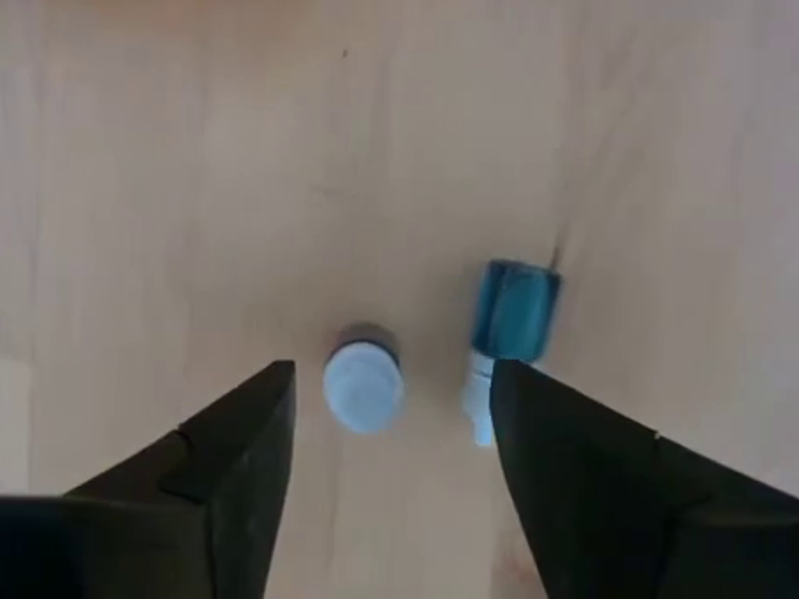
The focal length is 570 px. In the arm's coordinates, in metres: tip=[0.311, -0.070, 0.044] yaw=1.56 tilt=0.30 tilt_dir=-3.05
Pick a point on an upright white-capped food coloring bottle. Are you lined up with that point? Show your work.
Upright white-capped food coloring bottle: at (363, 386)
Where the gripper would land: (377, 376)
Offset right in the picture ≈ -0.003 m
Offset up in the picture ≈ -0.001 m
Picture right, in the arm's axes = (cos(yaw), sin(yaw)) = (cos(1.56), sin(1.56)) = (0.011, 1.000)
Picture up, in the arm's axes = (-sin(yaw), cos(yaw)) = (-1.000, 0.011)
Move = offset right × picture right + offset up × picture up = -0.003 × (0.011, 1.000) + (-0.001) × (-1.000, 0.011) = (0.001, -0.003) m
Target = tip + move = (0.311, -0.070) + (0.001, -0.003) = (0.312, -0.073) m
Distance to move = √(0.001² + (-0.003)²) = 0.003 m
Lined up (within 0.02 m)? 0.003 < 0.02, so yes
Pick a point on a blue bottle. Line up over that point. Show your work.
Blue bottle: at (518, 312)
Where the gripper would land: (377, 376)
Offset right in the picture ≈ 0.034 m
Offset up in the picture ≈ 0.012 m
Picture right, in the arm's axes = (cos(yaw), sin(yaw)) = (cos(1.56), sin(1.56)) = (0.011, 1.000)
Picture up, in the arm's axes = (-sin(yaw), cos(yaw)) = (-1.000, 0.011)
Move = offset right × picture right + offset up × picture up = 0.034 × (0.011, 1.000) + 0.012 × (-1.000, 0.011) = (-0.012, 0.034) m
Target = tip + move = (0.311, -0.070) + (-0.012, 0.034) = (0.299, -0.036) m
Distance to move = √((-0.012)² + 0.034²) = 0.036 m
Lined up before moving (within 0.02 m)? 0.036 ≥ 0.02, so no
